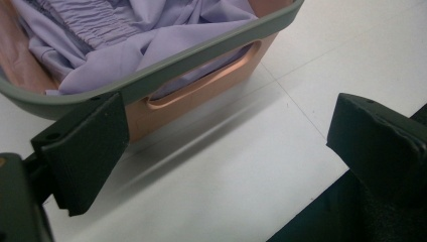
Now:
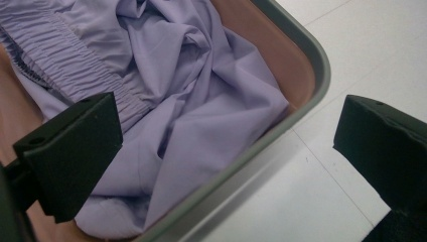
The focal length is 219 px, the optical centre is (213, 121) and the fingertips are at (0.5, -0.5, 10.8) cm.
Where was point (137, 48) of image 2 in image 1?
out of view
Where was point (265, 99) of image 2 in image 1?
[246, 16]
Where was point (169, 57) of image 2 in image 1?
out of view
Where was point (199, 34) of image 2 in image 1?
out of view
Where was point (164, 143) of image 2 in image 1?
[147, 45]
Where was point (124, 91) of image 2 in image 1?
[115, 19]
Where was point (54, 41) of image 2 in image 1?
out of view
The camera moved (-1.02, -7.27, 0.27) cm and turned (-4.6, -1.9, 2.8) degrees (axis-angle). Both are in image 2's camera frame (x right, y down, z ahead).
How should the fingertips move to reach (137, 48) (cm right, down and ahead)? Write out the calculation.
Same point in image 1: out of view, so can't triangulate
Depth by eye ≈ 18.4 cm
Right of the camera = (x - centre x) * depth / focal length = (137 - 213) * 18.4 / 219 = -6.4 cm
Down from the camera = (y - centre y) * depth / focal length = (48 - 121) * 18.4 / 219 = -6.1 cm
Offset = (right, down, depth) - fingertips = (-6.4, -6.1, 18.4) - (0.5, -0.5, 10.8) = (-6.9, -5.6, 7.6) cm
Between the fingers? no
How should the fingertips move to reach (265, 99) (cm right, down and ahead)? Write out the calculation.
Same point in image 1: (246, 16)
Lens distortion: small
Corrected for the turn = (246, 16) rotated by (4.6, 1.9, -2.8) degrees = (249, -9)
Parallax in y = -9 - 99 = -108 px
Pixels from centre = -9 - 121 = -130 px
Depth = (focal length * move down - pixels from centre * move ahead) / parallax = (219 * (-7.27) - (-130) * 0.27) / (-108) = (-1592.13 - (-35.1)) / (-108) = -1557.03 / (-108) = 14.4 cm
Right of the camera = (x - centre x) * depth / focal length = (265 - 213) * 14.4 / 219 = 3.4 cm
Down from the camera = (y - centre y) * depth / focal length = (99 - 121) * 14.4 / 219 = -1.4 cm
Offset = (right, down, depth) - fingertips = (3.4, -1.4, 14.4) - (0.5, -0.5, 10.8) = (2.9, -0.9, 3.6) cm
Between the fingers? no
